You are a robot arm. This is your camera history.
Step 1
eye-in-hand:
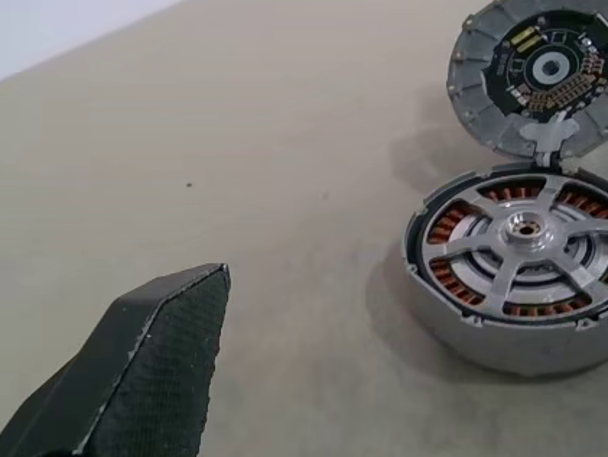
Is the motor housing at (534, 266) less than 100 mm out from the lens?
nope
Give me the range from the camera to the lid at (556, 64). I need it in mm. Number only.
216
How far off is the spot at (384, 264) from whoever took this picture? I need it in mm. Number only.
234
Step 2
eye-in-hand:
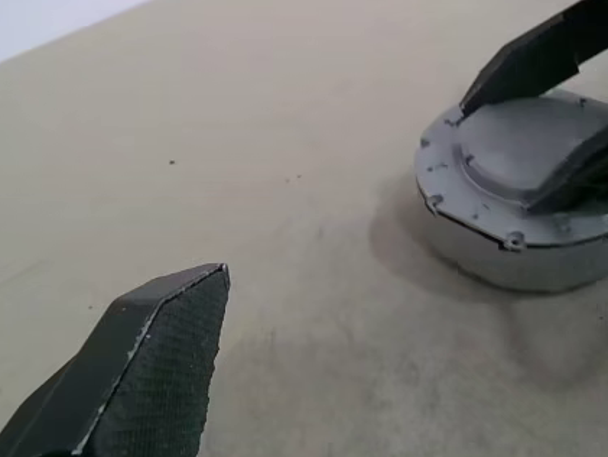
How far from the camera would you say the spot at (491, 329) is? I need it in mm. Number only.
193
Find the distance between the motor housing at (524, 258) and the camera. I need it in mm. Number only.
187
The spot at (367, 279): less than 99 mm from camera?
nope
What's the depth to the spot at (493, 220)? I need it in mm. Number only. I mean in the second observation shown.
191
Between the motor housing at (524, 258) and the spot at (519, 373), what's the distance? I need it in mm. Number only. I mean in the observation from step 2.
39
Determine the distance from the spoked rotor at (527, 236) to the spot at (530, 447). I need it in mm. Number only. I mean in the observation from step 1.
73
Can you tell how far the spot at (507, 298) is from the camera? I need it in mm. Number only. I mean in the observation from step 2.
202
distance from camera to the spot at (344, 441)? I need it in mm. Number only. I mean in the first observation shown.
171
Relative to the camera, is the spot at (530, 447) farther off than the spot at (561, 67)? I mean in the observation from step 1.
nope
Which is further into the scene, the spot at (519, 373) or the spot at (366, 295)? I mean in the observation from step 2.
spot at (366, 295)
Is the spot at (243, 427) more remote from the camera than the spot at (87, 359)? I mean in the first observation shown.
yep
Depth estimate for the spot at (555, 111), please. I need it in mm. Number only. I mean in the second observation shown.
220
